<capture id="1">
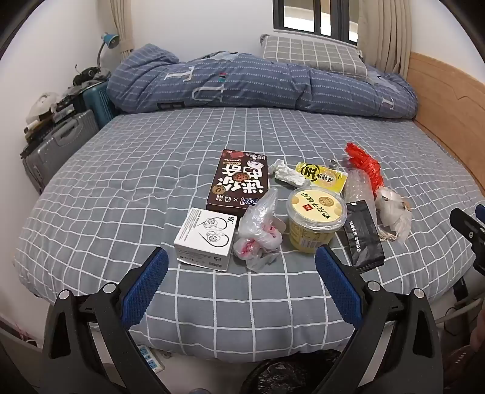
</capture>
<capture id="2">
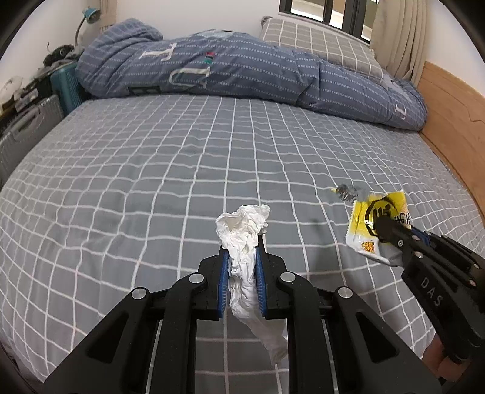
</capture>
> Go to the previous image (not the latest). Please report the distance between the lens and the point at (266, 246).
Somewhere near 8.9 in.
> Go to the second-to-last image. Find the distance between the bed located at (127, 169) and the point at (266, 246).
It comes to 16.2 in.
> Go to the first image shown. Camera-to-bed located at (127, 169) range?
About 16.7 in from the camera.
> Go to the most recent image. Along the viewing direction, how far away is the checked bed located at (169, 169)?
Roughly 11.6 in.
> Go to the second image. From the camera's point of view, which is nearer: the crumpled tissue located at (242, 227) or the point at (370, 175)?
The crumpled tissue located at (242, 227), I think.
